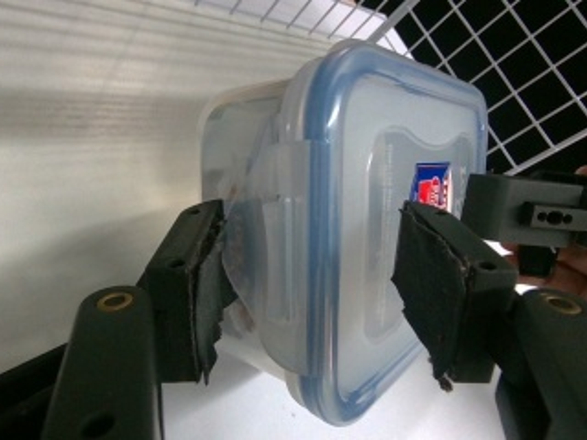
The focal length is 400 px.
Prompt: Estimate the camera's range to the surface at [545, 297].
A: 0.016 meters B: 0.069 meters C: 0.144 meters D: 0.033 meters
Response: B

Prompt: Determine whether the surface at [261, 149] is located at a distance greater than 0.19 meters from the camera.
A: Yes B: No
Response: B

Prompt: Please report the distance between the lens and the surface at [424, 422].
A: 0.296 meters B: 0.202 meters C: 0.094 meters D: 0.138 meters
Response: B

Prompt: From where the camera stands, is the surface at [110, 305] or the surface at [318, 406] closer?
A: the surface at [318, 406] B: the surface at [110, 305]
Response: B

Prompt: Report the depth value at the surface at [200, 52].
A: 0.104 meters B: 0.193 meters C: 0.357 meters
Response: B

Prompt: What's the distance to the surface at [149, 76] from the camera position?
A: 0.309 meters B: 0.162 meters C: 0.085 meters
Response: B

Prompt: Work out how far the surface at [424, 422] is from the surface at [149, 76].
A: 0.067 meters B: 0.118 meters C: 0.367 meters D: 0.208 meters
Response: D

